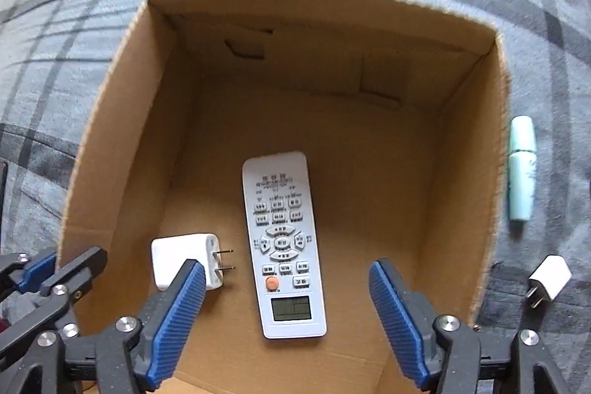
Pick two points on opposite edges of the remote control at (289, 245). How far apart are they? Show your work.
True span ≈ 4.5 cm
Opposite edges: (251, 250), (316, 242)
Span in pixels = √((316 - 251)² + (250 - 242)²) = 65 px
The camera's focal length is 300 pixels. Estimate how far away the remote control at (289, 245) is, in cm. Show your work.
Distance from the camera = focal length · true span / span in pixels = 300 · 4.5 / 65 = 20.8 cm
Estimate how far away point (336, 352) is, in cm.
20.3
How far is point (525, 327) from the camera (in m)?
0.177
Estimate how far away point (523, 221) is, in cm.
19.3
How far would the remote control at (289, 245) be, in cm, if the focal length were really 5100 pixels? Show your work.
Distance from the camera = focal length · true span / span in pixels = 5100 · 4.5 / 65 = 353.1 cm
